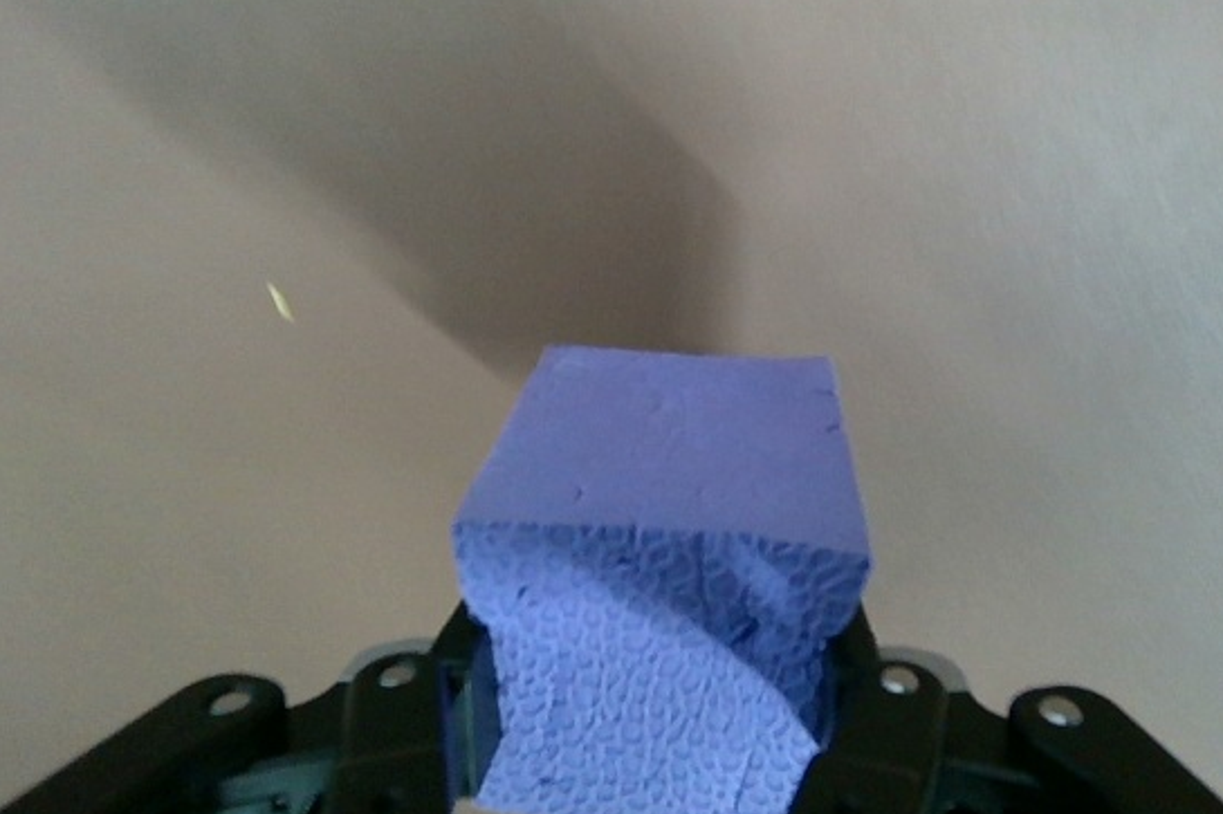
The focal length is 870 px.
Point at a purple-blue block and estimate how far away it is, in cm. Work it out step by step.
Location: (663, 555)
Edges: (458, 578), (857, 597)
Size in the image = √((857 - 458)² + (597 - 578)²) = 399 px
True size ≈ 5.7 cm
Depth = focal length · true size / size in the image = 870 · 5.7 / 399 = 12.4 cm
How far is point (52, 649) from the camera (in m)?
0.308
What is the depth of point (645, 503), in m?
0.125
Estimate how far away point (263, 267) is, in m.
0.232
